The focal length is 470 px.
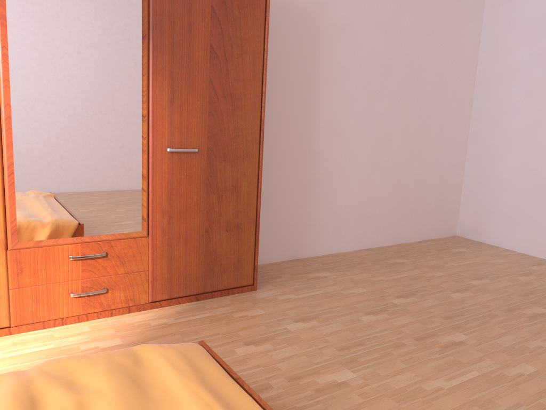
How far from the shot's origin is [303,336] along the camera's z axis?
2458mm

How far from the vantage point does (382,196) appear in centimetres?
421

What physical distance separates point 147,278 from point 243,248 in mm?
614

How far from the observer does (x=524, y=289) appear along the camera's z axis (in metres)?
3.36

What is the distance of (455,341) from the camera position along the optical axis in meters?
2.48

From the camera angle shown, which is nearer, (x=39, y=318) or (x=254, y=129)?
(x=39, y=318)

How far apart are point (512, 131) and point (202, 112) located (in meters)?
3.12

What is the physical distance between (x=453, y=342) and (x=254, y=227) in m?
1.31

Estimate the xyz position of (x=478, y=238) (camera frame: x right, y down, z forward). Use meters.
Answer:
(2.05, 0.33, 4.70)

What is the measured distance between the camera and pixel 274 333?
97.0 inches

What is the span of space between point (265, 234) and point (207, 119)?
1201 millimetres

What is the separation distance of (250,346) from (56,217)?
1.14 meters

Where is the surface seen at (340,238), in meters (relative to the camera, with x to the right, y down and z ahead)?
(0.57, 0.28, 4.02)

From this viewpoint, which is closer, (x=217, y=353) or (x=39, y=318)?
(x=217, y=353)

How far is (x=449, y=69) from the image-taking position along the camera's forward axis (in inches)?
173

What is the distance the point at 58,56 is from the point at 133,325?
138 centimetres

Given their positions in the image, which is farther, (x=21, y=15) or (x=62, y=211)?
(x=62, y=211)

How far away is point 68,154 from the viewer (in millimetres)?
2296

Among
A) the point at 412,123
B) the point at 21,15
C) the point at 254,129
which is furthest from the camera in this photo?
the point at 412,123

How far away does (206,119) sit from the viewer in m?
2.66

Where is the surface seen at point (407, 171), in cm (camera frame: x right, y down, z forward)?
(123, -31, 433)

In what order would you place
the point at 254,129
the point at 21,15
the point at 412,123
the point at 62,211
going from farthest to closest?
the point at 412,123 > the point at 254,129 > the point at 62,211 > the point at 21,15

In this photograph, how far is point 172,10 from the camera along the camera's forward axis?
8.04 feet
